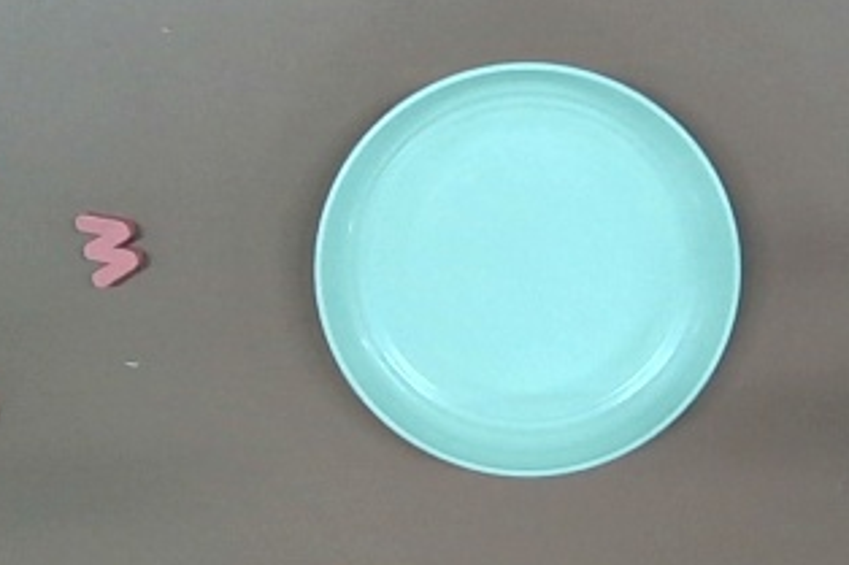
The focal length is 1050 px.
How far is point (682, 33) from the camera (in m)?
0.489
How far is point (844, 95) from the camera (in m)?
0.500
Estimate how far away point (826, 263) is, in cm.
52.1
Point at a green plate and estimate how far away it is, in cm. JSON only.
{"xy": [528, 268], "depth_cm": 51.0}
